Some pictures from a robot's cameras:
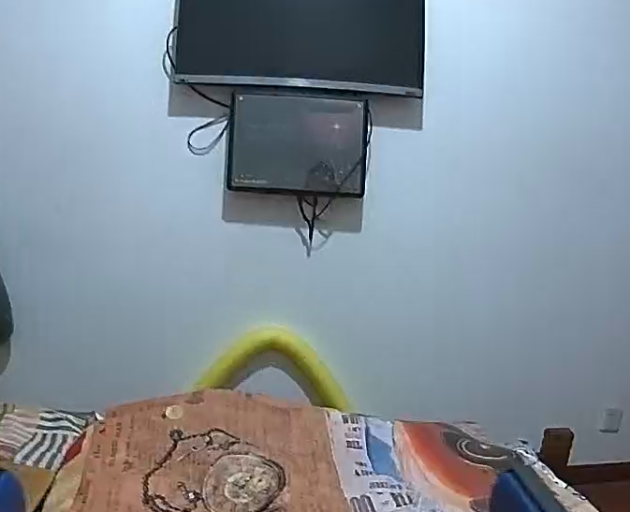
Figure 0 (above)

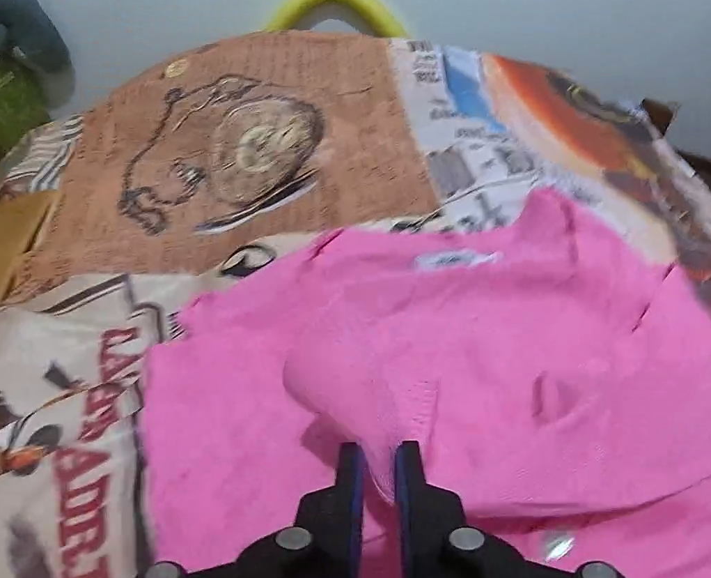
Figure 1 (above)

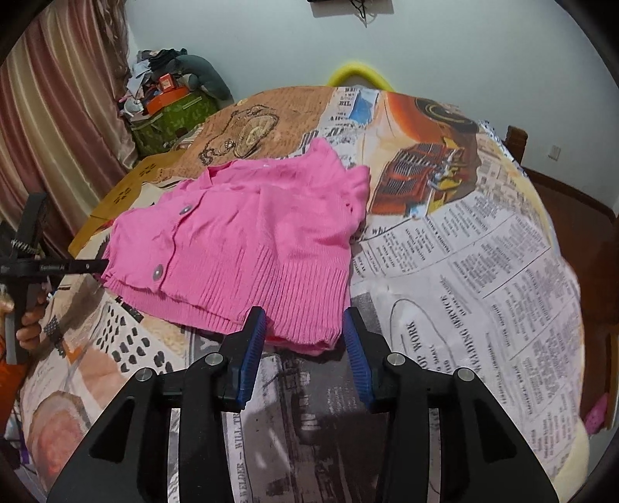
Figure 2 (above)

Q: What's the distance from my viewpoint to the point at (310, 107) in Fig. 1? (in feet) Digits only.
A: 1.4
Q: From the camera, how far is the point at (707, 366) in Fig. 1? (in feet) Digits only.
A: 0.6
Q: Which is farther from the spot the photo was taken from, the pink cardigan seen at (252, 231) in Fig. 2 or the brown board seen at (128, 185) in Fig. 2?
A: brown board
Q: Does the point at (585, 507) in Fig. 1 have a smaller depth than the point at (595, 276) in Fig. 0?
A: yes
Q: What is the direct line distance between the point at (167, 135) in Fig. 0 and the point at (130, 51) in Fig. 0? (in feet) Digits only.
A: 1.0
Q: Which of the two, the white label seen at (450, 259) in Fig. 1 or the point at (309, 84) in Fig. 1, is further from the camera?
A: point at (309, 84) in Fig. 1
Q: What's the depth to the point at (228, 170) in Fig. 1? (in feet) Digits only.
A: 1.4
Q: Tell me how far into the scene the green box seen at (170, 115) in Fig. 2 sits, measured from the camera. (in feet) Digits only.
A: 3.6
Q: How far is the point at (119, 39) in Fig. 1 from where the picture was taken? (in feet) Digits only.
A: 3.4
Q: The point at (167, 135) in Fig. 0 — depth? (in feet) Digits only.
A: 5.5
